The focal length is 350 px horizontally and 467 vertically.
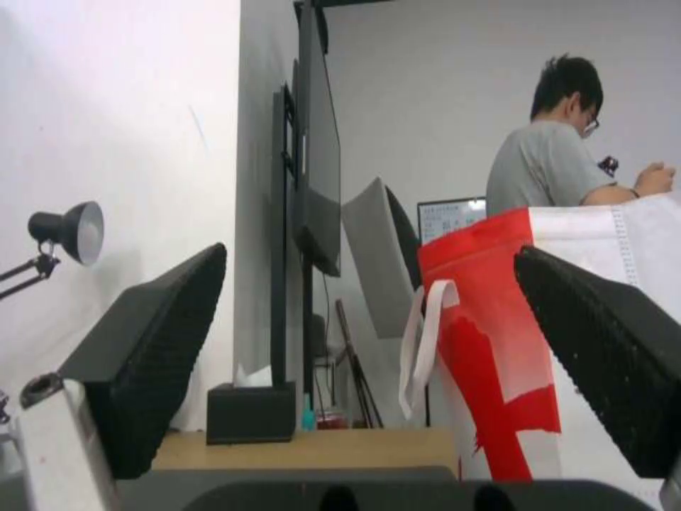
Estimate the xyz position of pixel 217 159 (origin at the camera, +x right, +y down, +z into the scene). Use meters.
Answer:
(-0.374, -0.217, 1.017)

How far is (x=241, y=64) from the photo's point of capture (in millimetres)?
1067

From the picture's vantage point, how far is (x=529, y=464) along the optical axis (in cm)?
29.5

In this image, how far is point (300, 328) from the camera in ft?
5.126

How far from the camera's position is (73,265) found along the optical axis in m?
1.019

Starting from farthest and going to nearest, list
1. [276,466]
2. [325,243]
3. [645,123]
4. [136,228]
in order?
[645,123] > [325,243] > [136,228] > [276,466]

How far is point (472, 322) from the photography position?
1.084 feet

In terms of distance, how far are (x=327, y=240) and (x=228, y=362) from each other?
1.629ft

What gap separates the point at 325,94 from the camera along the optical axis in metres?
1.326

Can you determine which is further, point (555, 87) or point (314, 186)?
point (555, 87)

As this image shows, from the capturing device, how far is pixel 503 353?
312 millimetres

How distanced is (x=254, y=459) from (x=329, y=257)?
0.670 m

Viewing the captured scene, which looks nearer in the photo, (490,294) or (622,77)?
(490,294)

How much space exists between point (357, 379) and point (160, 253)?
1.979 meters

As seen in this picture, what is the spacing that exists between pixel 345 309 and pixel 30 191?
228.8cm

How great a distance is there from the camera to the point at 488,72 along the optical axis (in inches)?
117.73

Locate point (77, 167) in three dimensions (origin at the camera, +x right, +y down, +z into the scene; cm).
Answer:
(-82.5, -21.0, 105.5)

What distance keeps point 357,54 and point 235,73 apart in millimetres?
2467

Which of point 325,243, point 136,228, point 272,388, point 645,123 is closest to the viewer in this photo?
point 272,388

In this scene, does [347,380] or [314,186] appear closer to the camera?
[314,186]

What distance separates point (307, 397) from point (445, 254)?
1.082m

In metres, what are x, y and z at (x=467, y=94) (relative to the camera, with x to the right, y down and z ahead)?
(1.088, -1.064, 2.997)

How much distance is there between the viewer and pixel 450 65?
3.061 metres
